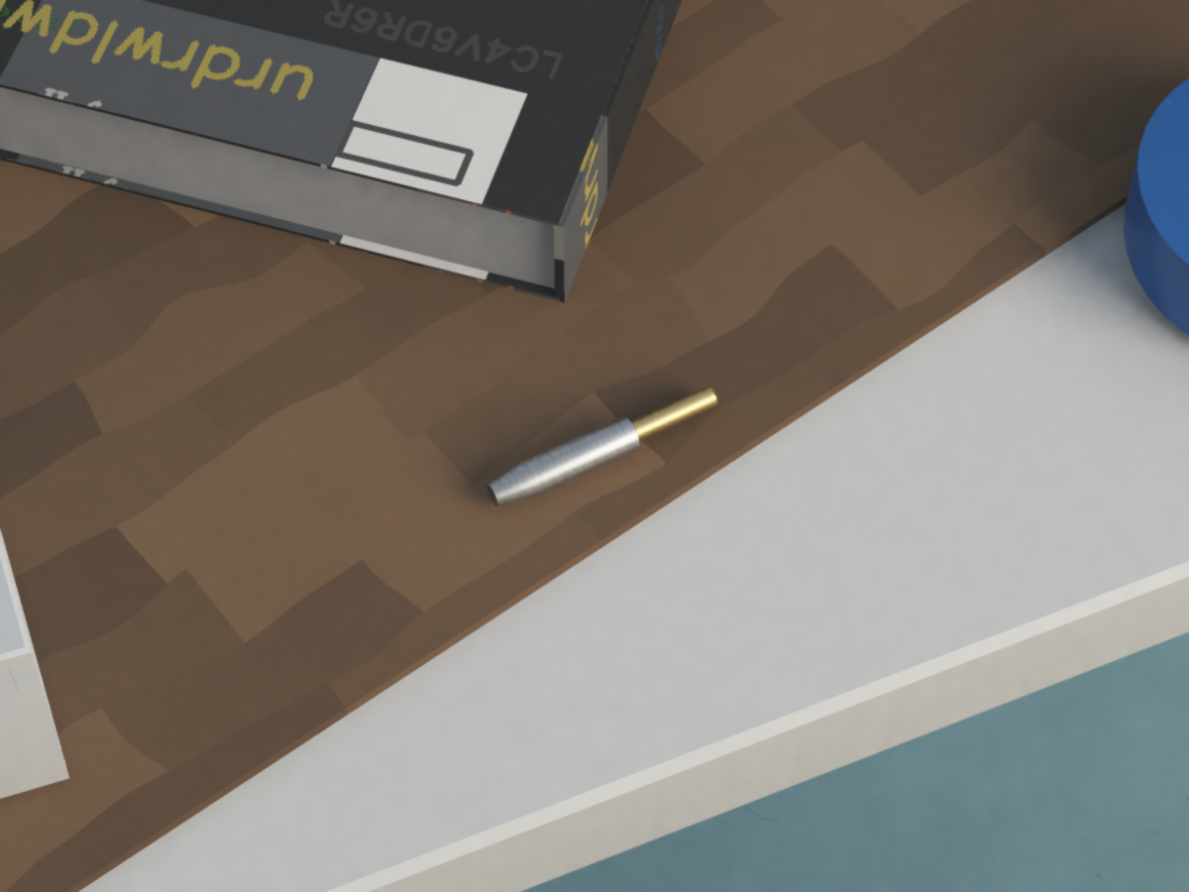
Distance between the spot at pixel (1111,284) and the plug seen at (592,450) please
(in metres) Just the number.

0.111

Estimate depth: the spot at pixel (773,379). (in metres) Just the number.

0.601

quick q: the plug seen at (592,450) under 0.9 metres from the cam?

Yes.

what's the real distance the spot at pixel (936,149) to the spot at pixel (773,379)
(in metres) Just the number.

0.065

